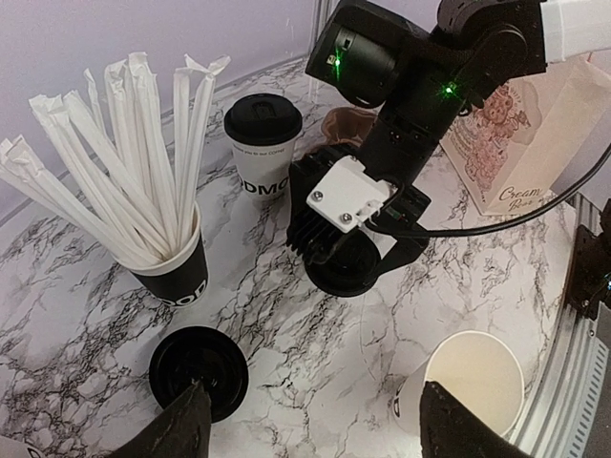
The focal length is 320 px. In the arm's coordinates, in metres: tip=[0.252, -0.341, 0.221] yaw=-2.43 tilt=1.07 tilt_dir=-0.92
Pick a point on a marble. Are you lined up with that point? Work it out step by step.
Marble: at (329, 358)
Where the gripper would land, going straight down: (289, 428)
Gap right in the image ≈ 0.039 m
Gap up in the image ≈ 0.072 m
Image right, in the arm's axes = (cos(yaw), sin(yaw)) = (cos(-2.43), sin(-2.43)) = (-0.757, -0.653)
Image up, in the arm's axes = (-sin(yaw), cos(yaw)) = (0.653, -0.757)
Move = gap right × image right + gap up × image up = 0.039 × (-0.757, -0.653) + 0.072 × (0.653, -0.757) = (0.017, -0.080) m
Target = tip + move = (0.252, -0.341) + (0.017, -0.080) = (0.269, -0.421) m
Distance to move = √(0.017² + (-0.080)²) = 0.082 m
Lined up (within 0.02 m)? 0.082 ≥ 0.02, so no
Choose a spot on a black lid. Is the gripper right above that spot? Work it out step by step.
Black lid: at (262, 119)
Where the gripper would land, going straight down: (289, 428)
Gap right in the image ≈ -0.043 m
Gap up in the image ≈ 0.279 m
Image right, in the arm's axes = (cos(yaw), sin(yaw)) = (cos(-2.43), sin(-2.43)) = (-0.757, -0.653)
Image up, in the arm's axes = (-sin(yaw), cos(yaw)) = (0.653, -0.757)
Move = gap right × image right + gap up × image up = -0.043 × (-0.757, -0.653) + 0.279 × (0.653, -0.757) = (0.215, -0.183) m
Target = tip + move = (0.252, -0.341) + (0.215, -0.183) = (0.467, -0.524) m
Distance to move = √(0.215² + (-0.183)²) = 0.282 m
Lined up (within 0.02 m)? 0.282 ≥ 0.02, so no
